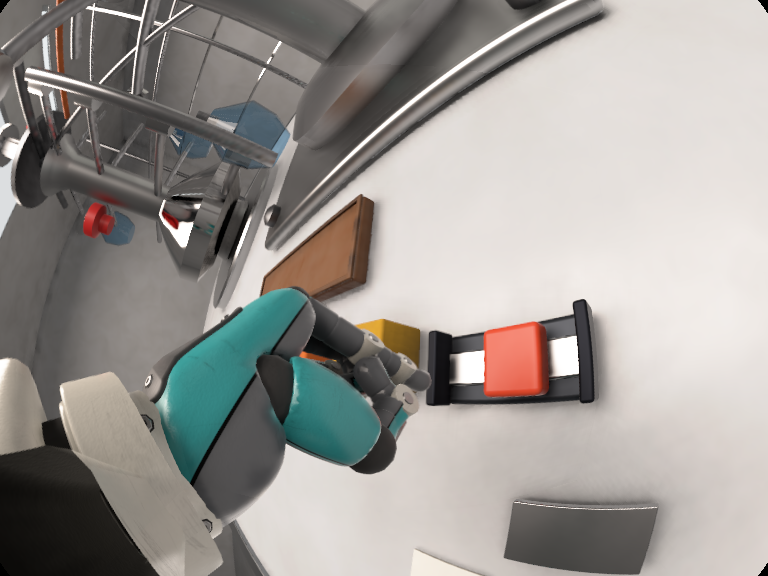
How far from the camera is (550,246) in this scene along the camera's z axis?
0.17 meters

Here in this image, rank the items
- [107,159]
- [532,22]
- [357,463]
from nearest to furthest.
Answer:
[357,463]
[532,22]
[107,159]

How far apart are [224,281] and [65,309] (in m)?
4.34

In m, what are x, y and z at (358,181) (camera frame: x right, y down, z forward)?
(-0.041, -0.170, 0.431)

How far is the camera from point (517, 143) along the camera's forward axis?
0.21 metres

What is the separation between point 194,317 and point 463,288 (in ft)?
15.96

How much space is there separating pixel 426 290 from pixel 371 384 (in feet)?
0.56

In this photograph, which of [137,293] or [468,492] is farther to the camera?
[137,293]

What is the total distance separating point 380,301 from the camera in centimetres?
29.5

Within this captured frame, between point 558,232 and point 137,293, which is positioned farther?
point 137,293

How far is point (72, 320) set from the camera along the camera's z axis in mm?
2419

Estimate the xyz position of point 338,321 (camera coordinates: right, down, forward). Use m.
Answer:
(-0.015, 0.011, 0.092)

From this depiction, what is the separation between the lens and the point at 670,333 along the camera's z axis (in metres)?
0.09

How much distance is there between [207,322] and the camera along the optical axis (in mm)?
2139

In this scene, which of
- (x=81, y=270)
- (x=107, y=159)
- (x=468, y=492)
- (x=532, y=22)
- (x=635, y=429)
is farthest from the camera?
(x=107, y=159)

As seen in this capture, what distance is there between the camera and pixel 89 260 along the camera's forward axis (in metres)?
2.77

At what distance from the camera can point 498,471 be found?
0.15 m

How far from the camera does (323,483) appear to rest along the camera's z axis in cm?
27.8

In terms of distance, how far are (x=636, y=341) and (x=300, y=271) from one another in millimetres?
443

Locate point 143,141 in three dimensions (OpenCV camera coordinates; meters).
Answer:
(-4.502, -2.742, 3.464)

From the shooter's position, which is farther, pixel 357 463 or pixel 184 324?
pixel 184 324

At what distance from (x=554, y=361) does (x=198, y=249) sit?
132.6 cm

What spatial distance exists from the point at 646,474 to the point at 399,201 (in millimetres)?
335
